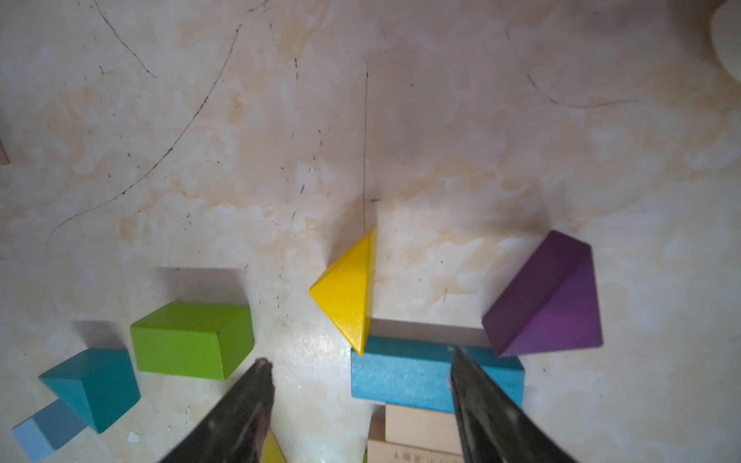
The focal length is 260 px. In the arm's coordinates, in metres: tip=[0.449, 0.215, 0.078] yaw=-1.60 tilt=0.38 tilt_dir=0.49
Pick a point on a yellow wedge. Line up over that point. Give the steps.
Yellow wedge: at (346, 294)
Spot straight below the gripper: (383, 301)
Offset right in the image ≈ -0.015 m
Offset up in the image ≈ 0.015 m
Image right, in the arm's axes = (cos(yaw), sin(yaw)) = (cos(-1.60), sin(-1.60)) = (-0.029, -1.000)
Image up, in the arm's axes = (-sin(yaw), cos(yaw)) = (1.000, -0.029)
Move = offset right · image right + offset up · image up = -0.015 · (-0.029, -1.000) + 0.015 · (1.000, -0.029) = (0.015, 0.015) m
New position = tip + move = (0.449, 0.215) + (0.015, 0.015) = (0.464, 0.230) m
Length of the move = √(0.015² + 0.015²) = 0.021 m
Lined up to begin with (within 0.02 m)? 0.021 ≥ 0.02, so no
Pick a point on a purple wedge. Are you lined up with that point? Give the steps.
Purple wedge: at (549, 304)
Spot straight below the gripper: (383, 301)
Offset right in the image ≈ 0.074 m
Offset up in the image ≈ 0.017 m
Image right, in the arm's axes = (cos(yaw), sin(yaw)) = (cos(-1.60), sin(-1.60)) = (-0.029, -1.000)
Image up, in the arm's axes = (-sin(yaw), cos(yaw)) = (1.000, -0.029)
Move = offset right · image right + offset up · image up = 0.074 · (-0.029, -1.000) + 0.017 · (1.000, -0.029) = (0.015, -0.074) m
New position = tip + move = (0.449, 0.215) + (0.015, -0.074) = (0.464, 0.141) m
Length of the move = √(0.015² + (-0.074)²) = 0.076 m
Lined up (within 0.02 m)? 0.076 ≥ 0.02, so no
